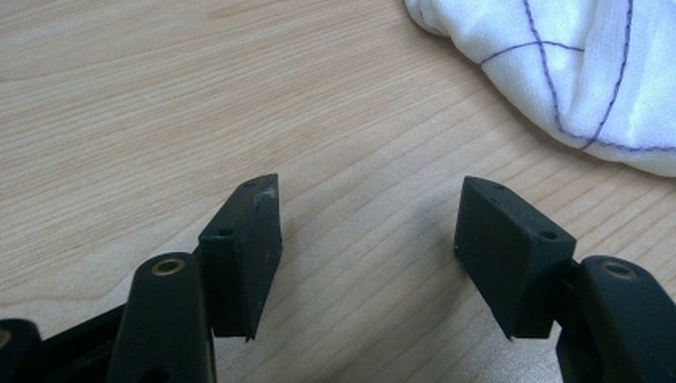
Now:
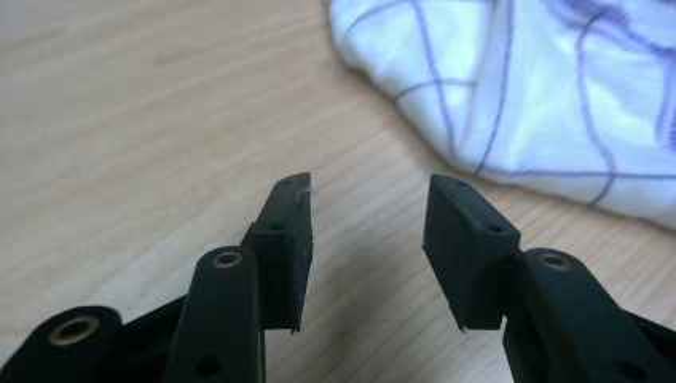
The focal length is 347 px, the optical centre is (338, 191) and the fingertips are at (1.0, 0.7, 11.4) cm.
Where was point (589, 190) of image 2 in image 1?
out of view
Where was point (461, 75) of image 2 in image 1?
[564, 38]
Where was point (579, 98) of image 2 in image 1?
out of view
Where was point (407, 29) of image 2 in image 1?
out of view
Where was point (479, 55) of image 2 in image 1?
[584, 16]
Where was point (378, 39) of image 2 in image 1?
out of view
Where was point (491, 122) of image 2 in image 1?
[610, 87]
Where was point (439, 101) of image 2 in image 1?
[541, 63]
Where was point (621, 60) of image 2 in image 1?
out of view
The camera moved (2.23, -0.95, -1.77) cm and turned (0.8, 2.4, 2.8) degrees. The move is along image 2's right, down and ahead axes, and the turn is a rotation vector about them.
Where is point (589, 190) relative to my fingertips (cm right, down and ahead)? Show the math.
In image 1: out of view, so can't triangulate
Depth ≈ 13.3 cm
Right of the camera = (x − centre x) × depth ÷ focal length = (589 − 338) × 13.3 ÷ 347 = 9.6 cm
Down from the camera = (y − centre y) × depth ÷ focal length = (190 − 191) × 13.3 ÷ 347 = 0.0 cm
From the fingertips = (right, down, depth) − fingertips = (9.6, 0.0, 13.3) − (1.0, 0.7, 11.4) = (8.6, -0.7, 1.9) cm
Would the fingertips close on that exact spot? no
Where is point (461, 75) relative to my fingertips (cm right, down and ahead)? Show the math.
In image 1: (564, 38)
Lens distortion: small
Without the rotation = (564, 38) rotated by (-0.8, -2.4, -2.8) degrees = (535, 37)
Parallax in x = 535 − 461 = 74 px
Pixels from centre = 535 − 338 = 197 px
Depth = (focal length × move right − pixels from centre × move ahead) ÷ parallax = (347 × 2.23 − 197 × (-1.77)) ÷ 74 = (773.81 − (-348.69)) ÷ 74 = 1122.5 ÷ 74 = 15.2 cm
Right of the camera = (x − centre x) × depth ÷ focal length = (461 − 338) × 15.2 ÷ 347 = 5.4 cm
Down from the camera = (y − centre y) × depth ÷ focal length = (75 − 191) × 15.2 ÷ 347 = -5.1 cm
From the fingertips = (right, down, depth) − fingertips = (5.4, -5.1, 15.2) − (1.0, 0.7, 11.4) = (4.4, -5.8, 3.8) cm
Would the fingertips close on that exact spot? no
